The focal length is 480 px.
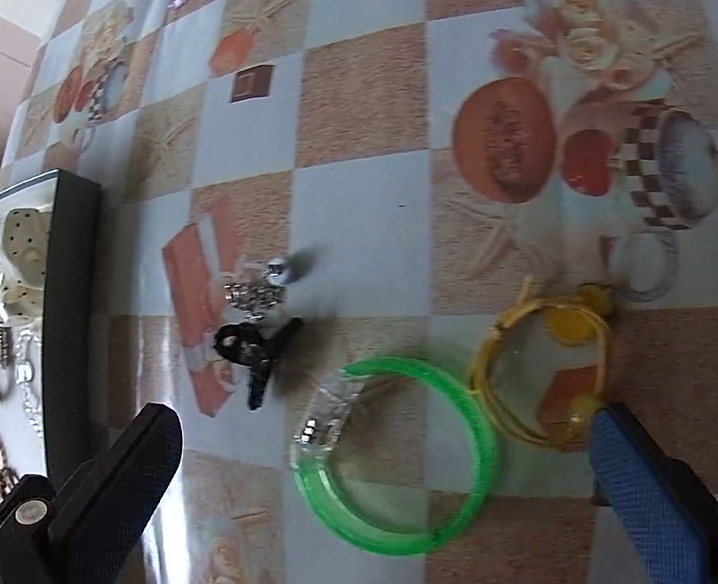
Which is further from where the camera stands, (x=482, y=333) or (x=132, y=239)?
(x=132, y=239)

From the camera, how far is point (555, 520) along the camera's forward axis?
0.494 feet

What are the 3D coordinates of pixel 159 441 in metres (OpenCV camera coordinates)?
(-0.044, 0.033, 0.096)

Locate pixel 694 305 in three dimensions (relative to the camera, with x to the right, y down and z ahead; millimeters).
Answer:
(116, 6, 138)

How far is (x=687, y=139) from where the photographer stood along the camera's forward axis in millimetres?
143

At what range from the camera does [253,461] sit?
8.14 inches

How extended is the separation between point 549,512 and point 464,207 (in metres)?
0.119

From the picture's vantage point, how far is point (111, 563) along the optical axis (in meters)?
0.072

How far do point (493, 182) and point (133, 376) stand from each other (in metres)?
0.211

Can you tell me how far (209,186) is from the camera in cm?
23.6

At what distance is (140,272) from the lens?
0.252 metres

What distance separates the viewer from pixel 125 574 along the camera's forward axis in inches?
9.49

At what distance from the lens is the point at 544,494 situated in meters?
0.154

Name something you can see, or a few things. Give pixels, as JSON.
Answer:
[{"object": "yellow bracelet", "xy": [541, 364]}, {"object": "green bangle", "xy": [396, 454]}]

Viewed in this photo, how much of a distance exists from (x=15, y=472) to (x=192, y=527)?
0.670 ft

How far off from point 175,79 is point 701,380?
1.023ft

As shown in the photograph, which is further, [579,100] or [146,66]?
[146,66]

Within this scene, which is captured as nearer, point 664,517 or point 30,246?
point 664,517
